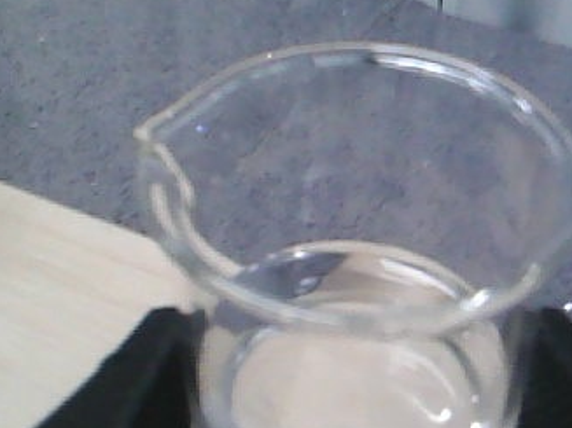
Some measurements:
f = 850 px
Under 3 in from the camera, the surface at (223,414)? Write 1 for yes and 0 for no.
0

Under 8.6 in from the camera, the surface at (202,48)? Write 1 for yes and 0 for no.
0

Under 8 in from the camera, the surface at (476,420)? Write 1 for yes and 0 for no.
1

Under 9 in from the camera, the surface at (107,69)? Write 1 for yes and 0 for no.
0

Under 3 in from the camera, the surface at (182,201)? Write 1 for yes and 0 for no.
0

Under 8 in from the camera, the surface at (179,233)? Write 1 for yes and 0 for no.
1

